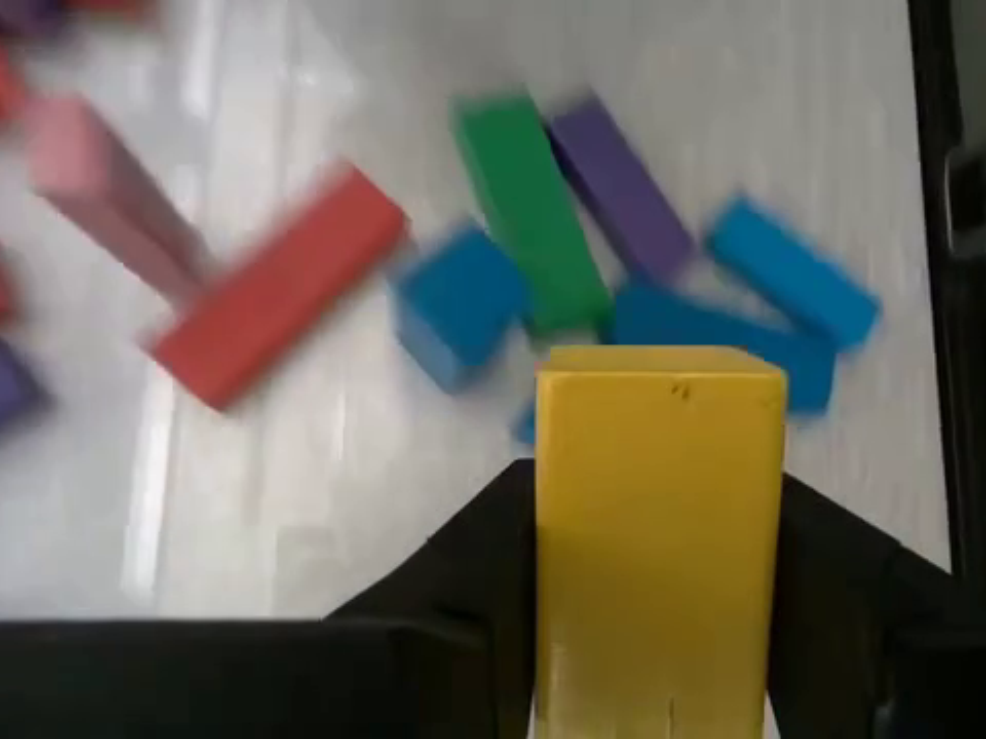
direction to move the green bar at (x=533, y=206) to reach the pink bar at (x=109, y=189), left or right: left
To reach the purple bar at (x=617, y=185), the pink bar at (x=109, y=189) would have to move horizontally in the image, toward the right.
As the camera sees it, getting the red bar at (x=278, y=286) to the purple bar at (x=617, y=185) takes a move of 11.3 centimeters right, 4.3 centimeters up and 3.8 centimeters forward.
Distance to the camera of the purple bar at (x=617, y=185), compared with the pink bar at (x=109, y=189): farther.
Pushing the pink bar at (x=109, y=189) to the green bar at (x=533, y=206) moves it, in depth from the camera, farther
